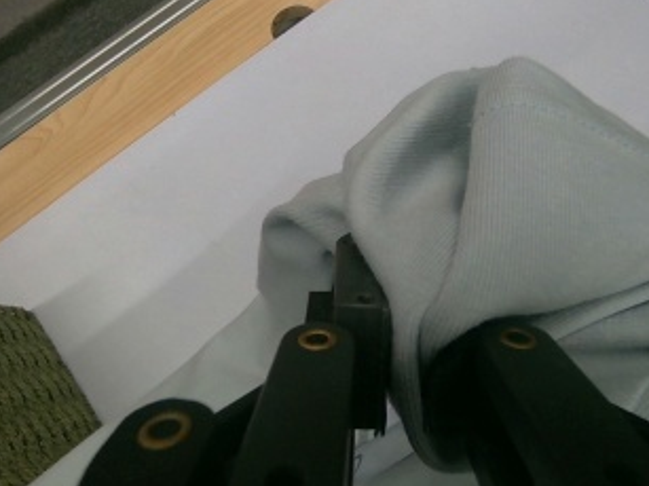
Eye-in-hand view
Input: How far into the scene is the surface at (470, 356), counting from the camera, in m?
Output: I'd say 0.077 metres.
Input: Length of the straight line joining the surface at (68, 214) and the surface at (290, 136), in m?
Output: Best guess: 0.206 metres.
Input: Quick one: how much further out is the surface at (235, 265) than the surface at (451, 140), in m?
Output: 0.279 metres.
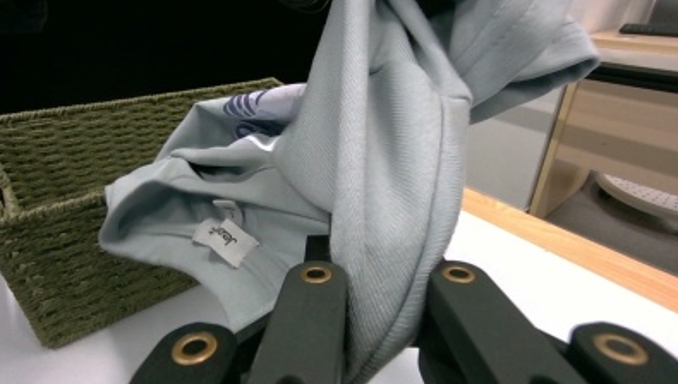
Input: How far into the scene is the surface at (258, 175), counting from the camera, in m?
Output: I'd say 0.162 metres.
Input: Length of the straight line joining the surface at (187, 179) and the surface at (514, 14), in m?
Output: Best guess: 0.140 metres.
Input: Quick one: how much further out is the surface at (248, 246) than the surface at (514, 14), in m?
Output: 0.054 metres.
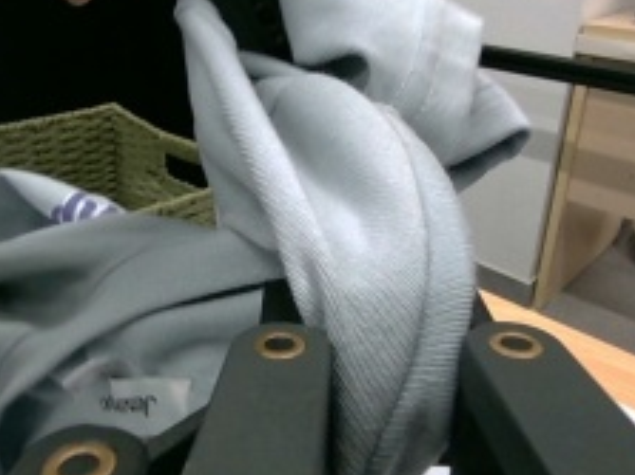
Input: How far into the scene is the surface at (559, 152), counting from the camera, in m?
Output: I'd say 1.437 metres.
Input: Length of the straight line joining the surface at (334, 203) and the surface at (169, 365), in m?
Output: Best guess: 0.076 metres.
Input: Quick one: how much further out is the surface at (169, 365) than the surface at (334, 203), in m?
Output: 0.057 metres.
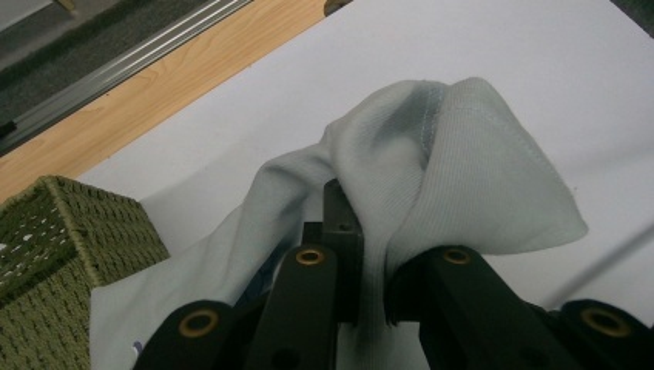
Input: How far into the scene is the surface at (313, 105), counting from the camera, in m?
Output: I'd say 0.390 metres.
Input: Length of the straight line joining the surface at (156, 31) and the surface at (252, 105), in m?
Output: Best guess: 0.988 metres.
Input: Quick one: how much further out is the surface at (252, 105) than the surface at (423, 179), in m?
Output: 0.307 metres.
